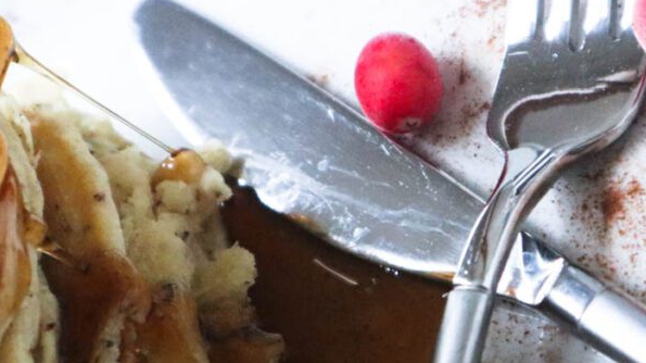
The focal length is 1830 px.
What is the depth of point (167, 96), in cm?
27.4
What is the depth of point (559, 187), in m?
0.24
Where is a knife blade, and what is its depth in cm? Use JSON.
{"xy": [313, 171], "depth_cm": 25.7}
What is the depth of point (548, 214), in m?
0.24
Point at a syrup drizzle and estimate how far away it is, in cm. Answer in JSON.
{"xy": [83, 95], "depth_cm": 28.1}
